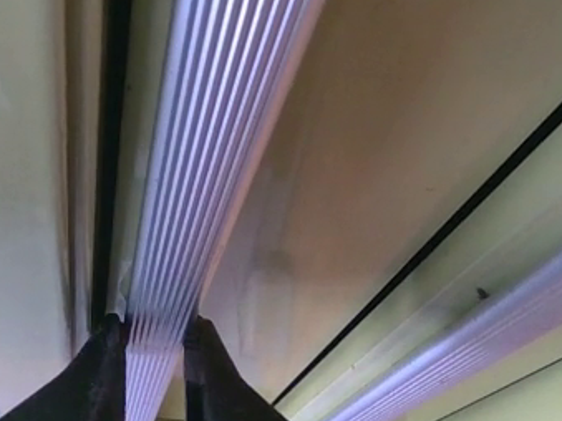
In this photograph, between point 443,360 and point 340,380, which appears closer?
point 443,360

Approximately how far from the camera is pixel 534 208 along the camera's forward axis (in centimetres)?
11.2

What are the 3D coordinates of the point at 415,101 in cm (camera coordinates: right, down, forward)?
(1.8, -1.5, 10.2)

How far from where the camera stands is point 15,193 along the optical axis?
93 mm

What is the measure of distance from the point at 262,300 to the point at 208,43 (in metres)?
0.094

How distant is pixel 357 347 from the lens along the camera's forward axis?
6.84 inches

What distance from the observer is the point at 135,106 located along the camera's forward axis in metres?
0.090

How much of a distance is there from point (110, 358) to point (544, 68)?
7.7cm

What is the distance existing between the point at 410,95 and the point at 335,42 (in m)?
0.016

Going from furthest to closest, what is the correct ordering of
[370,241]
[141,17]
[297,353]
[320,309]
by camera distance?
[297,353] > [320,309] > [370,241] > [141,17]

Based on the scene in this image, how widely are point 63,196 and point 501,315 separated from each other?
78mm

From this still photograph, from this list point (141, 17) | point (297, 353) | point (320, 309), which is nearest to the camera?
point (141, 17)

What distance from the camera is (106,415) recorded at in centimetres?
9.9

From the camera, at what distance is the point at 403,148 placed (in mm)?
111

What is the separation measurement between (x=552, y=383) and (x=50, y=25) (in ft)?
0.569

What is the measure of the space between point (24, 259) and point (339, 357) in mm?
101

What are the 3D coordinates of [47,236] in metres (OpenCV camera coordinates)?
(-0.035, 0.004, 0.102)

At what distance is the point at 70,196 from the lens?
0.331ft

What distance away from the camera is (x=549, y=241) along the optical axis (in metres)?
0.115

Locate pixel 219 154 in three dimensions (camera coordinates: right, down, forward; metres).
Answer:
(-0.008, -0.007, 0.090)

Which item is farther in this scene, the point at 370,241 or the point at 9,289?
the point at 370,241

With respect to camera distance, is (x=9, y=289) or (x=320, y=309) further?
(x=320, y=309)

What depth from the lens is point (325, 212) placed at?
128 millimetres
